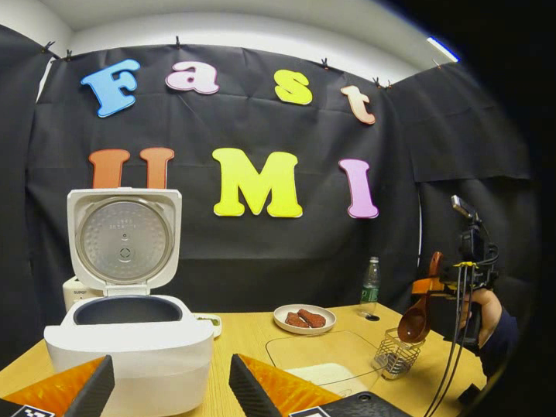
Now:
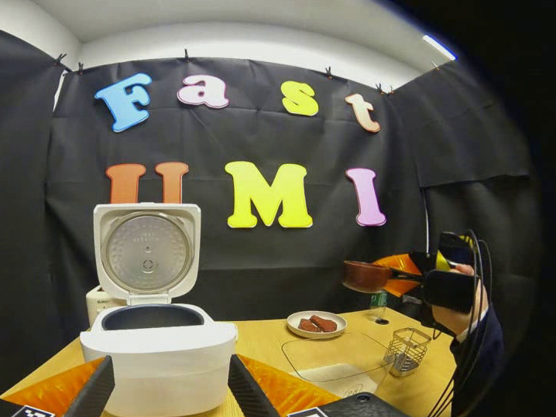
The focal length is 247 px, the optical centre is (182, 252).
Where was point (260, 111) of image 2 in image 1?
[251, 98]
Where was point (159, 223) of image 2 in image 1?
[137, 209]
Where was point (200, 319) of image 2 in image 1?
[178, 313]
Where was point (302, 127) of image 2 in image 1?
[294, 115]
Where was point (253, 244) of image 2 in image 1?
[239, 233]
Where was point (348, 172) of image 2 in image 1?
[341, 163]
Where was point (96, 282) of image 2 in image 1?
[72, 271]
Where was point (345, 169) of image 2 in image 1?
[338, 159]
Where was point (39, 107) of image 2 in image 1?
[23, 94]
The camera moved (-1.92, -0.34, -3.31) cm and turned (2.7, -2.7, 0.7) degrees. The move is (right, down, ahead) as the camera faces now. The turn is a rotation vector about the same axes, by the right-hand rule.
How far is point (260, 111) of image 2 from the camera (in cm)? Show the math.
Match in image 1: (251, 98)
Lens distortion: too large to triangulate
Estimated depth ≈ 87.1 cm
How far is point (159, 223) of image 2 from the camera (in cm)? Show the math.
Match in image 1: (137, 209)
Lens distortion: too large to triangulate
Estimated depth ≈ 50.2 cm
